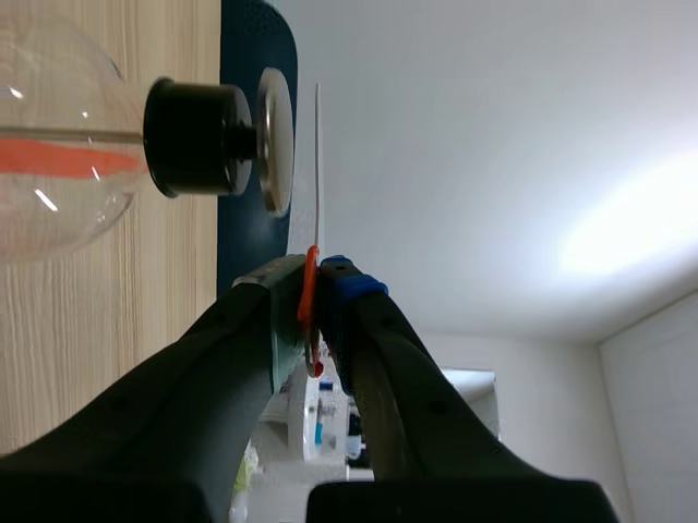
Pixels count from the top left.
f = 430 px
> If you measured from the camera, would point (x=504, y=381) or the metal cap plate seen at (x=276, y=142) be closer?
The metal cap plate seen at (x=276, y=142).
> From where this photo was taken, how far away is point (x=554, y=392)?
244.8 centimeters.
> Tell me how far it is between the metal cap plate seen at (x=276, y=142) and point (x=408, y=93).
108.1 centimeters.
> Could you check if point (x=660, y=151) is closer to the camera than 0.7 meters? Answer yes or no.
No.
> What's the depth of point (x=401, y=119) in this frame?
119.5 centimeters.
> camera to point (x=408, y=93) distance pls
111.8 centimeters.
